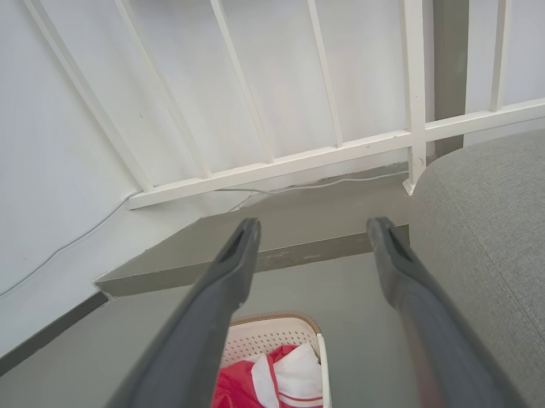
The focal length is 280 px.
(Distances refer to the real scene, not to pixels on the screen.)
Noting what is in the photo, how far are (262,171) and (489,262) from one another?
60.1 cm

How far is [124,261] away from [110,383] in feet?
1.218

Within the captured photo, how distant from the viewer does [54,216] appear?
2.615 ft

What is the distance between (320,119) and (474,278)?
30.53 inches

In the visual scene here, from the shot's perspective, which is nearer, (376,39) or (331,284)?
(331,284)

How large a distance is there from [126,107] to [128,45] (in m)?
0.163

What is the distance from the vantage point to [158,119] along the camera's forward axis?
0.878m

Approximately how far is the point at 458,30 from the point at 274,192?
75.9 cm

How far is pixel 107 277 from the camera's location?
907 mm

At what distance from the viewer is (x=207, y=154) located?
1036 mm

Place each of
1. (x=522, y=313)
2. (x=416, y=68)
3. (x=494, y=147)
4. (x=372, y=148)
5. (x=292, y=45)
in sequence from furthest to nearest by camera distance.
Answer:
(x=292, y=45) → (x=372, y=148) → (x=416, y=68) → (x=494, y=147) → (x=522, y=313)

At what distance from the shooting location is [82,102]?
758 millimetres

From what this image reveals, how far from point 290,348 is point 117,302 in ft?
2.106

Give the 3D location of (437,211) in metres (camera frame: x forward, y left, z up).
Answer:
(0.364, -0.231, -0.010)

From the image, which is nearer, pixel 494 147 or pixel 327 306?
pixel 494 147

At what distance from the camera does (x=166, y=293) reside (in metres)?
0.872

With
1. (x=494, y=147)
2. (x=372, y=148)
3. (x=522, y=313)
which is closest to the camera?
(x=522, y=313)

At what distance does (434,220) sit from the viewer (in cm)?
36.3

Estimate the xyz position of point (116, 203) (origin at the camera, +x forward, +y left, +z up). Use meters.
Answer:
(0.876, 0.459, 0.003)

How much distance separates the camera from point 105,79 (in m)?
0.773

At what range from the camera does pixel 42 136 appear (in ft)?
2.408

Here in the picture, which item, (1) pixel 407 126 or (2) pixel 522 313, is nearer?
(2) pixel 522 313

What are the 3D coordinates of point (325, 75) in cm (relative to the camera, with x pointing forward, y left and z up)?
(63.6, -12.5, 30.4)
